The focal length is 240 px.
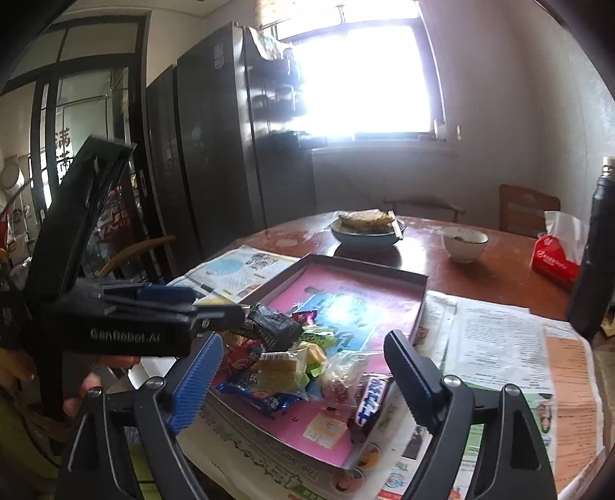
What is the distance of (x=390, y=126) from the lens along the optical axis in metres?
1.21

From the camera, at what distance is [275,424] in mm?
186

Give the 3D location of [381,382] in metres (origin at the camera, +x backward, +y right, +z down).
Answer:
(-0.193, 0.071, 0.105)

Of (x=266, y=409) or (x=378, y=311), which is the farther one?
(x=378, y=311)

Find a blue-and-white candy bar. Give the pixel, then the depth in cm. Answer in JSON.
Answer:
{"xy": [371, 398], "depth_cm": 17.8}

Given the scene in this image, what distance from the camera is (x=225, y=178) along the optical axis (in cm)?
100.2

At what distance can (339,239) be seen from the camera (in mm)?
539

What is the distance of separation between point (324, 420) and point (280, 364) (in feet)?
0.23

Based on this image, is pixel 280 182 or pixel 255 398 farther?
pixel 280 182

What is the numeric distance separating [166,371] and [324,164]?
144.2cm

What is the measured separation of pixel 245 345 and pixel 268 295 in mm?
132

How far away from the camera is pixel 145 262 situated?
1.53 meters

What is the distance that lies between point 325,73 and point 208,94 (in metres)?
0.84

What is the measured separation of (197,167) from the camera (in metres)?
1.05

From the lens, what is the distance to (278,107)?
94.4cm

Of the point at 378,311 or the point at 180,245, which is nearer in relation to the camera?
the point at 378,311

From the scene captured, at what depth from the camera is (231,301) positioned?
1.317 feet

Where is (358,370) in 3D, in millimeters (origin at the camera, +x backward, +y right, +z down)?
(-195, 48, 91)
